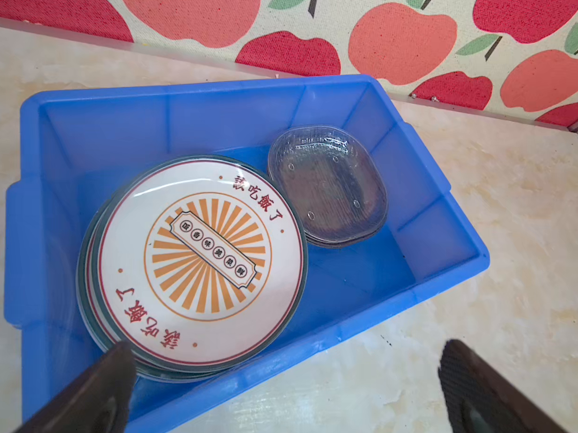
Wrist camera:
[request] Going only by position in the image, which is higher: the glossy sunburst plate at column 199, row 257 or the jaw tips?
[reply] In the image, the glossy sunburst plate at column 199, row 257 appears higher than the jaw tips.
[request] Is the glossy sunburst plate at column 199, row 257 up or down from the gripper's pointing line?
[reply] Go down.
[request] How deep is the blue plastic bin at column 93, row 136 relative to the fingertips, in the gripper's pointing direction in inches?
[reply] I'd say 8.6 in.
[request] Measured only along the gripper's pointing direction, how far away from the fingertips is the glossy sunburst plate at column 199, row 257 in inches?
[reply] Roughly 6.6 in.
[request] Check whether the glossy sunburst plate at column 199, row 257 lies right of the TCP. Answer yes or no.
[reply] No.
